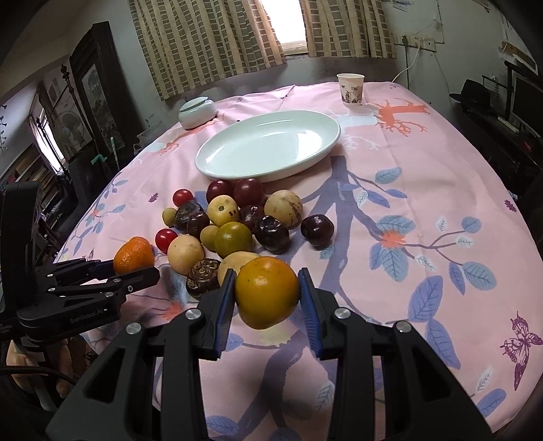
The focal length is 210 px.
What's the depth to the spot at pixel (x=244, y=152)? 14.7 inches, roughly.
How far away from the viewer does the spot at pixel (x=157, y=288) sit? That's 8.2 inches.
What is the range offset of the spot at pixel (x=434, y=189) behind the spot at pixel (x=223, y=395)? 3.8 inches more distance.
Is it the spot at pixel (x=111, y=290) or the spot at pixel (x=96, y=237) that's farther from the camera? The spot at pixel (x=96, y=237) is deeper.
